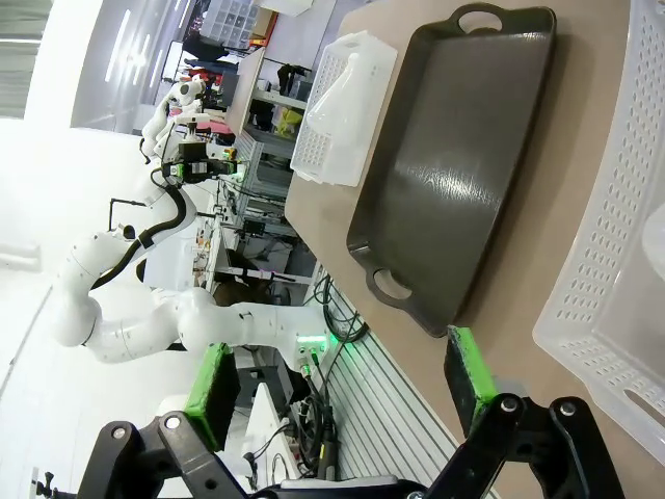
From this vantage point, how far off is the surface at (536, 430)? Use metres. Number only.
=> 0.09
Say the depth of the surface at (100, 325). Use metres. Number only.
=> 0.83
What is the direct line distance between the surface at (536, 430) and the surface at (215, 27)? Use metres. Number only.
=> 7.06
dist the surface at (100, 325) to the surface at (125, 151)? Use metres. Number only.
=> 3.80
